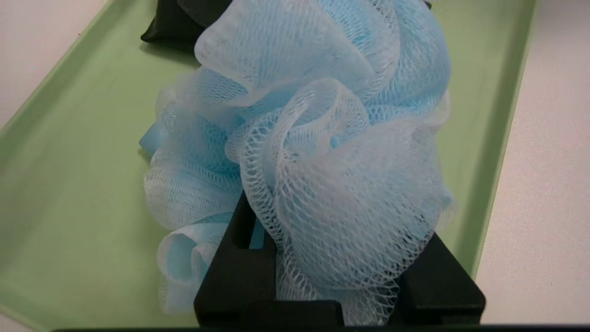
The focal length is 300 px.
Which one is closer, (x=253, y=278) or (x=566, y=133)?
(x=253, y=278)

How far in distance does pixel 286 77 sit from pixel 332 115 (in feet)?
0.066

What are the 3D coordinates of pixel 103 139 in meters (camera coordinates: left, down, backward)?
(0.116, -0.017, -0.180)

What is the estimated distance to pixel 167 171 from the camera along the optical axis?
0.121 m

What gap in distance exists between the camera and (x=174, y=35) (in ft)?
0.604

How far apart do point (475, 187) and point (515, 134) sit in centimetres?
4.9

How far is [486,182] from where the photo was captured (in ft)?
0.577

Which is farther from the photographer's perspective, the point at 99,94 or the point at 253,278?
the point at 99,94

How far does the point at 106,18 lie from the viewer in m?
0.201

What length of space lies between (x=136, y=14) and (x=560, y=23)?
0.307m

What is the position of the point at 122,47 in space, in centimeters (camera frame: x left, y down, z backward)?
(11.7, -8.2, -20.1)

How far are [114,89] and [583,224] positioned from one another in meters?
0.297

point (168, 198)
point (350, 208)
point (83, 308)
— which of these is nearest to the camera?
point (350, 208)

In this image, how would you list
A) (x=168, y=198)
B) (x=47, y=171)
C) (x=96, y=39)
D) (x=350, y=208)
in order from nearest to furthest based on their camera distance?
(x=350, y=208)
(x=168, y=198)
(x=47, y=171)
(x=96, y=39)

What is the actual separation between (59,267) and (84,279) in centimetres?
1.5

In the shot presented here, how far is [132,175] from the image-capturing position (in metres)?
0.173

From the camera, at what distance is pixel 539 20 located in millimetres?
217

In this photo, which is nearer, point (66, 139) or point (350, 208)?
point (350, 208)

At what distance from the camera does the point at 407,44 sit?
93mm

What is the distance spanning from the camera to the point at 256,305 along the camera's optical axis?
2.49 inches

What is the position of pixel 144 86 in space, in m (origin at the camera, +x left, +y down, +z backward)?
(0.098, -0.053, -0.192)

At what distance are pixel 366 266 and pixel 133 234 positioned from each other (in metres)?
0.141

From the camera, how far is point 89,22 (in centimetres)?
21.3
